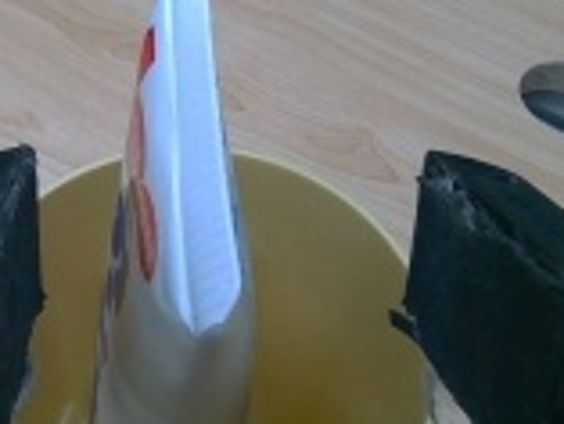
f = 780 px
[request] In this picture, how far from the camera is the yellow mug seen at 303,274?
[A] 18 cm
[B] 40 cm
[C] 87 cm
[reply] [A]
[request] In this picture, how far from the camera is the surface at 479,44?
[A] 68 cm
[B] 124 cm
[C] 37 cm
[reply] [C]
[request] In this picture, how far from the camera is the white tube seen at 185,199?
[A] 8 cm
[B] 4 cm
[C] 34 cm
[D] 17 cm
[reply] [A]
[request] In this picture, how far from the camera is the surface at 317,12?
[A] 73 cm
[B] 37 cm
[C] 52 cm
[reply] [B]
